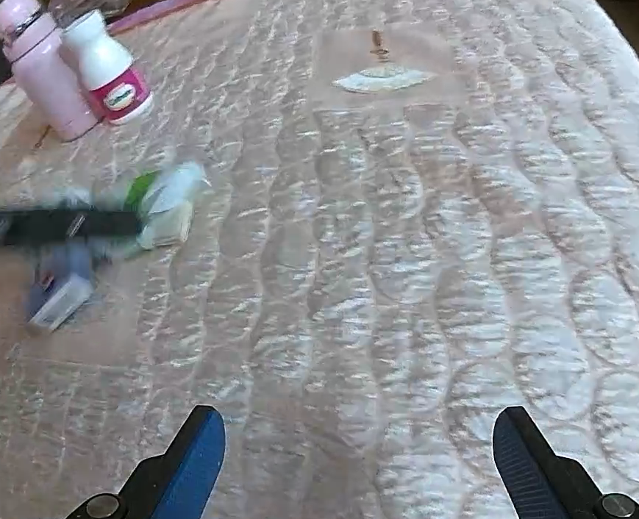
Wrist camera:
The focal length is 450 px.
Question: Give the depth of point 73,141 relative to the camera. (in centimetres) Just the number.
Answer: 40.3

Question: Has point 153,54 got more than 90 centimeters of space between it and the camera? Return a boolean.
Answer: false

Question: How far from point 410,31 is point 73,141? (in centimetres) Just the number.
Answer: 33.6

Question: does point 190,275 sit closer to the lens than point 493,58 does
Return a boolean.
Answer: true

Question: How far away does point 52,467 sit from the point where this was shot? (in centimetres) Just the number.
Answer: 18.7

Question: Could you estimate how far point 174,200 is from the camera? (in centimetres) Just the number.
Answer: 24.8

